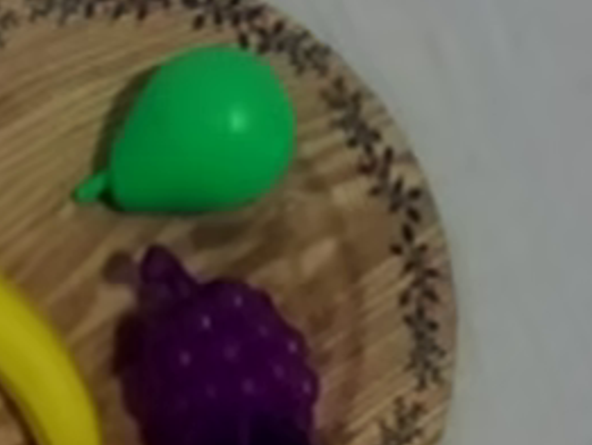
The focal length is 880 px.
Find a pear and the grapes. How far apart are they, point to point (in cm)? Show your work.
Pear: at (200, 132), depth ≈ 36.6 cm
Grapes: at (216, 359), depth ≈ 35.9 cm
Offset across the image ≈ 9.5 cm
Depth offset = 36.6 - 35.9 = 0.7 cm
Total distance = √(offset across the image² + depth offset²) = √(9.5² + 0.7²) = 9.5 cm
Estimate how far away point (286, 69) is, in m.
0.44
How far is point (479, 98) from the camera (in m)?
0.49
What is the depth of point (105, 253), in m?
0.41
